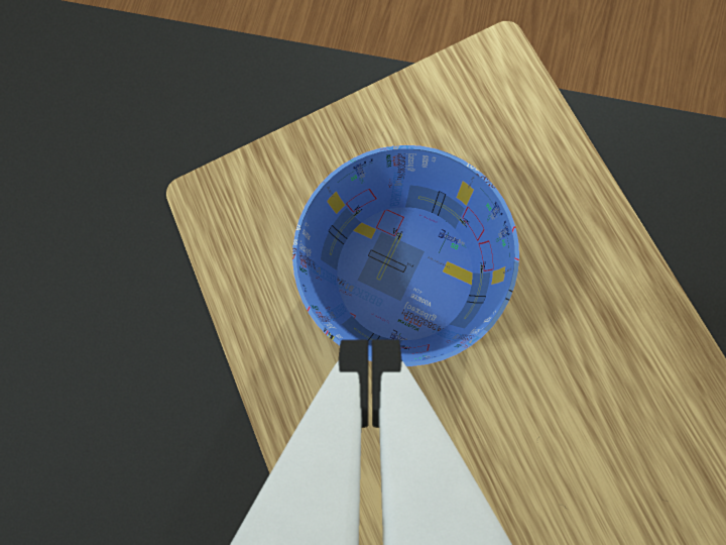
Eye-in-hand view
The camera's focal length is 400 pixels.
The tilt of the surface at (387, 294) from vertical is 90°.
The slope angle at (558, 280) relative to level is 0°.
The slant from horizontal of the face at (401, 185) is 79°.
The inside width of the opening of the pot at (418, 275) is 14.1 centimetres.
